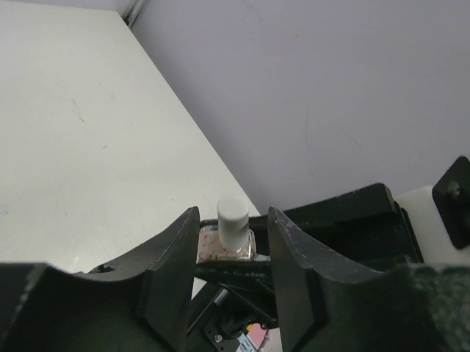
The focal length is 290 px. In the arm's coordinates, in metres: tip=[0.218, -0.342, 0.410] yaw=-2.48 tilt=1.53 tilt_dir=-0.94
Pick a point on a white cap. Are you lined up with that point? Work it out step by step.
White cap: at (232, 208)
Spot straight below the gripper: (233, 213)
Offset right in the image ≈ -0.005 m
Offset up in the image ≈ -0.002 m
Image right, in the arm's axes = (cos(yaw), sin(yaw)) = (cos(-2.48), sin(-2.48)) = (-0.789, -0.614)
Image up, in the arm's axes = (-sin(yaw), cos(yaw)) = (0.614, -0.789)
Move = offset right * image right + offset up * image up = -0.005 * (-0.789, -0.614) + (-0.002) * (0.614, -0.789) = (0.003, 0.005) m
New position = tip + move = (0.218, -0.342) + (0.003, 0.005) = (0.221, -0.337) m
Length of the move = sqrt(0.003^2 + 0.005^2) = 0.006 m
Lined up (within 0.02 m)? 0.006 < 0.02, so yes
